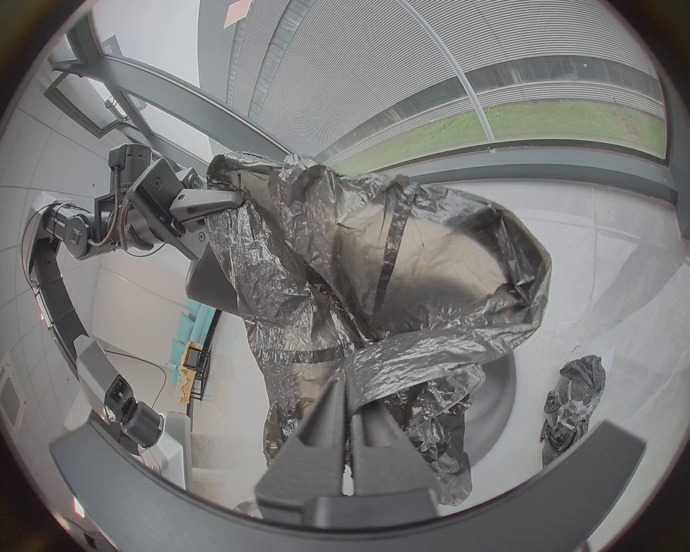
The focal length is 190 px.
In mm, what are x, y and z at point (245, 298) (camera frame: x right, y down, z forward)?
(-75, 16, 131)

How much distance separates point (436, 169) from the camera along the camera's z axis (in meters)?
0.48

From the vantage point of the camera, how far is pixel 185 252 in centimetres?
16.4

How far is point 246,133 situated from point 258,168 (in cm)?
99.1

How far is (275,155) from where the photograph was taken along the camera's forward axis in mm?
846

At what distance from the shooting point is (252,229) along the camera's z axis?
0.439ft

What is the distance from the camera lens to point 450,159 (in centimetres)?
45.5

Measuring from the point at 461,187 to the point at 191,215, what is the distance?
1.996ft

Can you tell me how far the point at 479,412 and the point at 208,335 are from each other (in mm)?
4122

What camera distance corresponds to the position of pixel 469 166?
397 millimetres

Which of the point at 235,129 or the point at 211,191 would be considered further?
the point at 235,129

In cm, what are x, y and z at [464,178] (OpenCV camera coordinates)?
(34.7, -28.4, 44.0)

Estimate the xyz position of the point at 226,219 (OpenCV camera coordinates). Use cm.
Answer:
(-9.9, -4.8, 13.6)

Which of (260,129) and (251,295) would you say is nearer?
(251,295)

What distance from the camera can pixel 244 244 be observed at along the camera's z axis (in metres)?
0.13

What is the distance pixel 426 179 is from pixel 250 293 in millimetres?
625

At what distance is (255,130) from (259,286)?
105.8 cm

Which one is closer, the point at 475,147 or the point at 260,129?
the point at 475,147

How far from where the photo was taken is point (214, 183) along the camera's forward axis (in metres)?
0.14

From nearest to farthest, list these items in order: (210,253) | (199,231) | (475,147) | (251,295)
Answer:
(251,295) < (199,231) < (210,253) < (475,147)

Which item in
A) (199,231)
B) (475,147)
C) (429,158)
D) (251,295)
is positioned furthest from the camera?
(429,158)

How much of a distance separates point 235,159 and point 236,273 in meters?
0.10

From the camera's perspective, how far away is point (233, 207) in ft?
0.45
